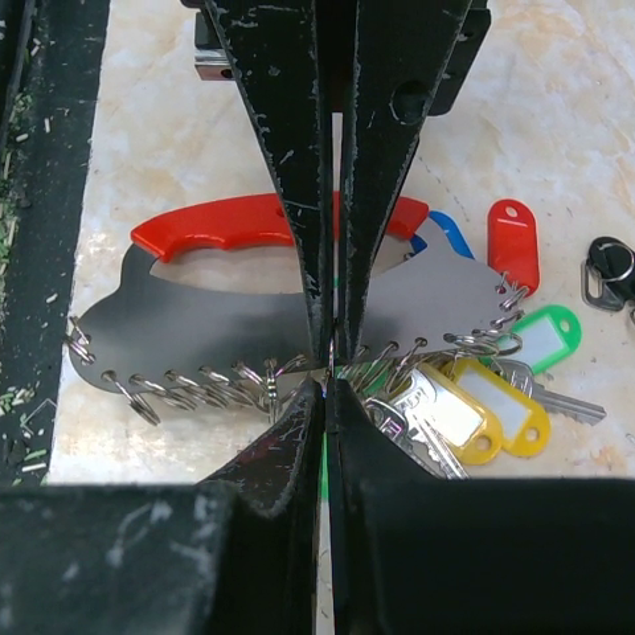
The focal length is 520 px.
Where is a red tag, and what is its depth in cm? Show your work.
Location: (511, 225)
Edge pixels: (488, 246), (536, 246)
Size in the image = 536 - 488 = 48 px
Real size: about 2.1 cm
Distance = focal length * real size / size in the image = 520 * 2.1 / 48 = 22.8 cm
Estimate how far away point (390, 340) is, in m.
0.17
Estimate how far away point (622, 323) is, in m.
0.22
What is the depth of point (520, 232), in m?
0.22
